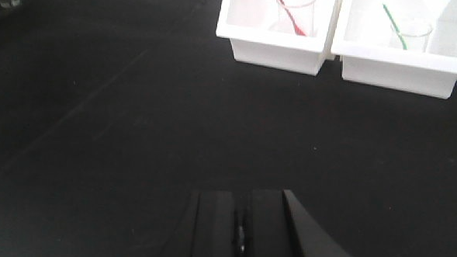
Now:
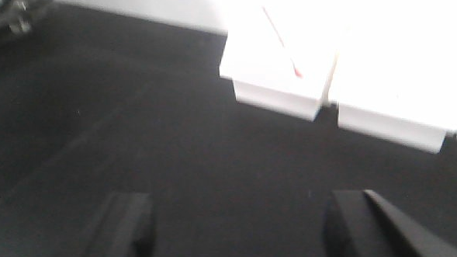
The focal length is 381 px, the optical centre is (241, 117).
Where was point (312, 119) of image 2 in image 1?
[314, 73]
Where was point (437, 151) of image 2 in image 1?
[448, 96]
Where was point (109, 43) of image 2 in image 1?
[101, 13]
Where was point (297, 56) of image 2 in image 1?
[296, 9]
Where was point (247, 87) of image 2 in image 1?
[245, 45]
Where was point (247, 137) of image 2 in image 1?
[247, 97]
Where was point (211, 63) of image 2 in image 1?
[208, 25]
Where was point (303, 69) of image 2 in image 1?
[304, 24]
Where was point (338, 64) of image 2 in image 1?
[339, 12]
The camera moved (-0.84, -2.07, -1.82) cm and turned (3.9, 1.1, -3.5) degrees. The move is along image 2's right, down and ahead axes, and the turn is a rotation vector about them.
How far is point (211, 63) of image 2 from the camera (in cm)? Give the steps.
Same point in image 1: (208, 25)
Lens distortion: small
With the camera's turn undone = (208, 25) rotated by (-3.9, -1.1, 3.5) degrees = (206, 50)
Parallax in y = 50 - 63 = -13 px
Pixels from centre = 50 - 117 = -67 px
Depth = (focal length * move down - pixels from centre * move ahead) / parallax = (381 * (-2.07) - (-67) * (-1.82)) / (-13) = (-788.67 - 121.94) / (-13) = -910.61 / (-13) = 70.0 cm
